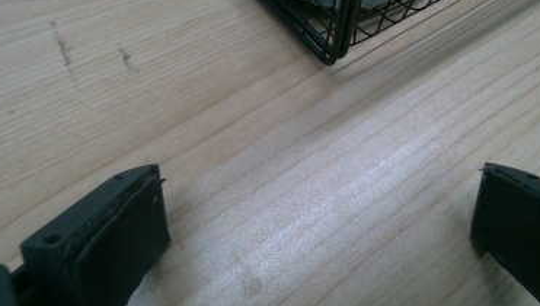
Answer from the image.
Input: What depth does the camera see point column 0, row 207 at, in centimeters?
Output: 10.5 centimeters
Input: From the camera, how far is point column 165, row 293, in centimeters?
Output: 9.0 centimeters
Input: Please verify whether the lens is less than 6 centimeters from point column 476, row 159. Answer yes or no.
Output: no
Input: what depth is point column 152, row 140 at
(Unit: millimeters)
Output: 114 millimeters
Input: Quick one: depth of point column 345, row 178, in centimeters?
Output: 10.3 centimeters
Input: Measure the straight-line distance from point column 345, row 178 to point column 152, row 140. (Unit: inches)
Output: 2.7 inches
